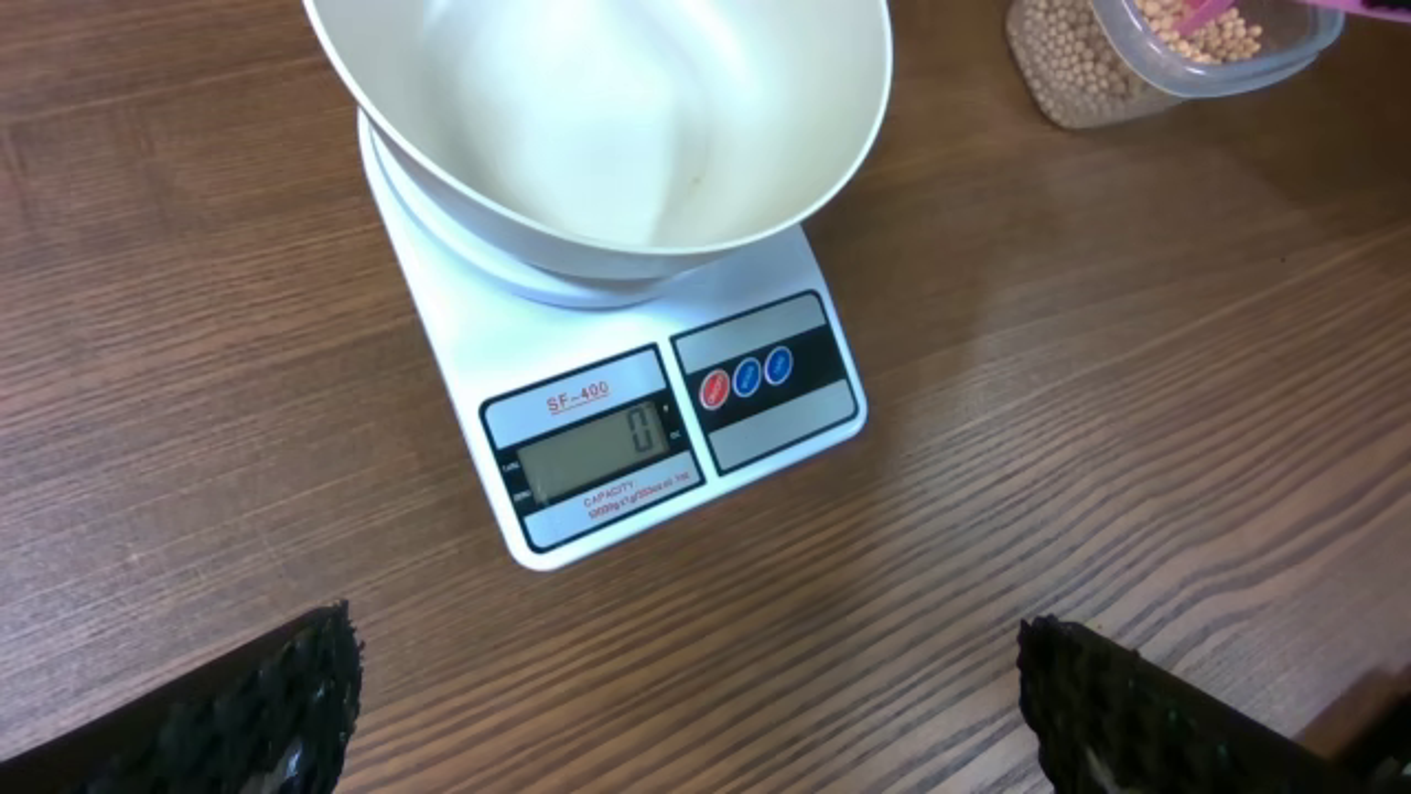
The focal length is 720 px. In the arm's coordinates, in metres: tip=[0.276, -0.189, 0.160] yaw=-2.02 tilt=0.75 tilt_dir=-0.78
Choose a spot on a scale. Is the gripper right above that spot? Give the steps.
Scale: pixel (644, 389)
Spot straight below the gripper: (562, 602)
Offset right in the picture: about 0.022 m
Offset up in the picture: about 0.076 m
Picture right, in the arm's axes = (cos(yaw), sin(yaw)) = (cos(-2.02), sin(-2.02)) = (-0.434, -0.901)
Picture up, in the arm's axes = (-sin(yaw), cos(yaw)) = (0.901, -0.434)
Move = offset right * picture right + offset up * picture up = 0.022 * (-0.434, -0.901) + 0.076 * (0.901, -0.434) = (0.059, -0.053) m
Goal = tip + move = (0.276, -0.189) + (0.059, -0.053) = (0.335, -0.242) m
Distance to move = sqrt(0.059^2 + (-0.053)^2) = 0.079 m
Lined up (within 0.02 m)? 0.079 >= 0.02, so no
